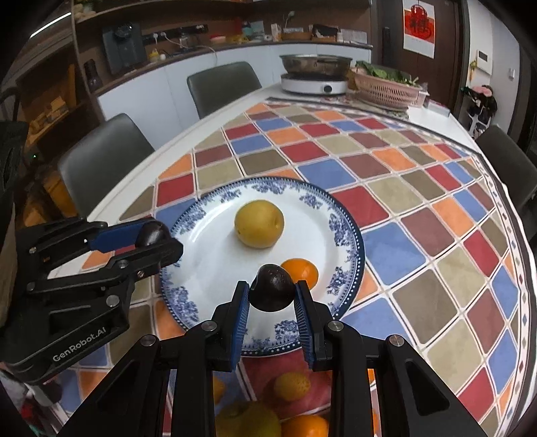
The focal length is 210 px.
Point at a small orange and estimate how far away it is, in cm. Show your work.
Pixel: (299, 269)
Edges: (282, 263), (318, 279)
Span in the image = sqrt((318 - 282)^2 + (279 - 263)^2) = 39 px
Actual span: about 3.4 cm
Distance from the camera = focal length * actual span / span in the image = 210 * 3.4 / 39 = 18.3 cm
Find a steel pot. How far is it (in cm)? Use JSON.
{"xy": [302, 64], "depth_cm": 51.5}
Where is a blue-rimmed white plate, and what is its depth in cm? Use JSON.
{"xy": [321, 232], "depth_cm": 22.3}
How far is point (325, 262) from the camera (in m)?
0.200
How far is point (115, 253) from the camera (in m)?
0.238
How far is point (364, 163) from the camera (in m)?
0.310
